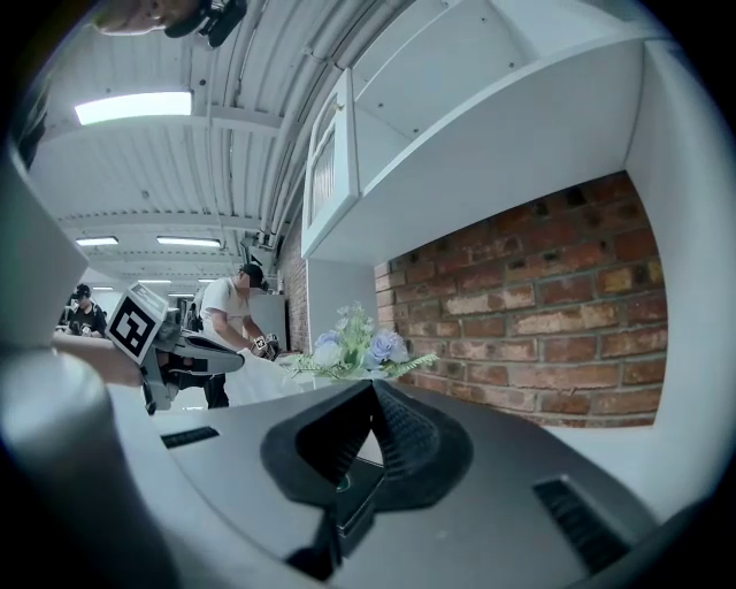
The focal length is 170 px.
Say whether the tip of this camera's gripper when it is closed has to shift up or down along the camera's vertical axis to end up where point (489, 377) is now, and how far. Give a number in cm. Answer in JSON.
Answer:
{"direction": "down", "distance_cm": 14.4}

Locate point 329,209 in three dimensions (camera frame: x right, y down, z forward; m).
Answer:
(-0.079, -0.160, 0.301)

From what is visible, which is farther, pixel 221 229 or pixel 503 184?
pixel 221 229

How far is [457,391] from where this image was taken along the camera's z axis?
1.344ft

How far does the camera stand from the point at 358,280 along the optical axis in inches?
22.07

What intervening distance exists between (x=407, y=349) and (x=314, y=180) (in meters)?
0.615

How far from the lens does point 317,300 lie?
47.3 cm

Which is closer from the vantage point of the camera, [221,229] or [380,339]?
[380,339]

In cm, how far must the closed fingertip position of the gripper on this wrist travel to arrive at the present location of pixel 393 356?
18.1

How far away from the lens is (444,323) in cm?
45.6

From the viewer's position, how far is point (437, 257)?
474 mm

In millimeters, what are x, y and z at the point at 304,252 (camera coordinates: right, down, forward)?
(-184, -117, 448)

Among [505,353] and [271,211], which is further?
[271,211]

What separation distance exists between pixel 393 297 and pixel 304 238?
0.357m

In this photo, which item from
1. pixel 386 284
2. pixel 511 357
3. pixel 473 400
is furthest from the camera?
pixel 386 284

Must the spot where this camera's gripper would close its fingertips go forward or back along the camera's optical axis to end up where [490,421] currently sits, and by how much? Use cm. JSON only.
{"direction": "back", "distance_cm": 5.2}

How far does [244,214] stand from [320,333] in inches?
117.29

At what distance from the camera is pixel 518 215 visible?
0.964ft

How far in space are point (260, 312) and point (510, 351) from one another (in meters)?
2.446

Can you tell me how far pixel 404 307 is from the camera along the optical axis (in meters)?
0.581

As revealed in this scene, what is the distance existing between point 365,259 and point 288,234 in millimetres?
2483

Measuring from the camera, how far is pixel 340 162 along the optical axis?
0.271m

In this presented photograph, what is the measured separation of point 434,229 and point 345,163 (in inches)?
8.92

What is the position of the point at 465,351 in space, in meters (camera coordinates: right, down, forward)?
(0.240, 0.144, 0.403)

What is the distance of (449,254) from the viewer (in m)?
0.444

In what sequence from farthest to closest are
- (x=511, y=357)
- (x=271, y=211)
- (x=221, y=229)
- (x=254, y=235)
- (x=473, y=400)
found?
(x=254, y=235) → (x=221, y=229) → (x=271, y=211) → (x=473, y=400) → (x=511, y=357)

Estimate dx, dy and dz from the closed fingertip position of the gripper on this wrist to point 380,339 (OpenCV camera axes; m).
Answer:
(0.021, 0.022, 0.180)
